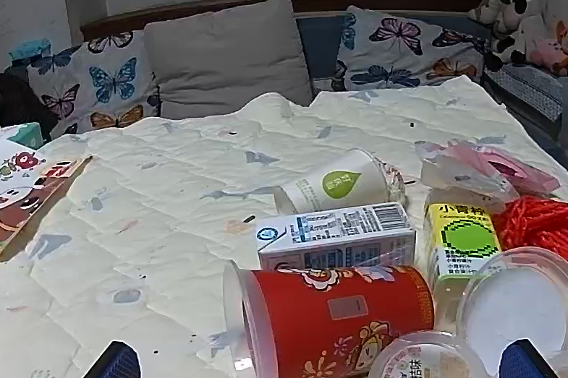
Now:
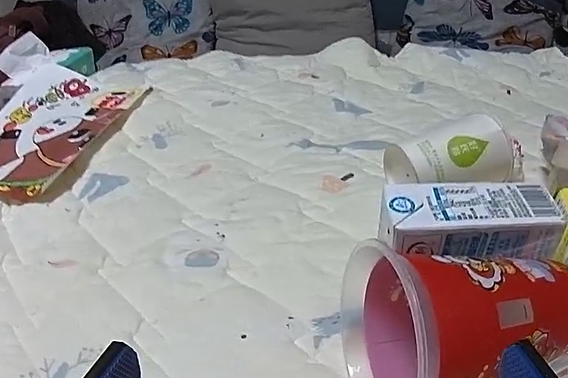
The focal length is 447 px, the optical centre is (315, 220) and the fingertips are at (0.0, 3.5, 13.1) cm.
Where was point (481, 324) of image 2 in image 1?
[312, 318]
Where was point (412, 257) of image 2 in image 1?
[262, 273]
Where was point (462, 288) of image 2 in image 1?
[300, 292]
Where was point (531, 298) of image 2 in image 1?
[365, 295]
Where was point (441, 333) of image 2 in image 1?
[274, 328]
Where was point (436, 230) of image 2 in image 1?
[293, 251]
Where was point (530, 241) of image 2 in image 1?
[383, 252]
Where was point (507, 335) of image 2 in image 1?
[340, 325]
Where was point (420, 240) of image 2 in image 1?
[282, 260]
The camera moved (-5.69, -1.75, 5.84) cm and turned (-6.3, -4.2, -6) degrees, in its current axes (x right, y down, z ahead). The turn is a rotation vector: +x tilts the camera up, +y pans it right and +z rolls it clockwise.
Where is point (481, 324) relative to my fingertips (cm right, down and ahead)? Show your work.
Match in image 1: (312, 318)
Lens distortion: too large to triangulate
Estimated depth: about 17.0 cm
Right of the camera: about 6.8 cm
Down from the camera: about 4.3 cm
Offset = (right, down, depth) - fingertips = (6.8, 4.3, 17.0) - (0.0, 3.5, 13.1) = (6.8, 0.8, 3.9) cm
Would closing now pinch that exact spot? no
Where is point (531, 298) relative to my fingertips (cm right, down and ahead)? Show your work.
Match in image 1: (365, 295)
Lens distortion: too large to triangulate
Estimated depth: about 18.5 cm
Right of the camera: about 9.9 cm
Down from the camera: about 3.6 cm
Offset = (right, down, depth) - fingertips = (9.9, 3.6, 18.5) - (0.0, 3.5, 13.1) = (9.9, 0.1, 5.4) cm
Would closing now pinch that exact spot? no
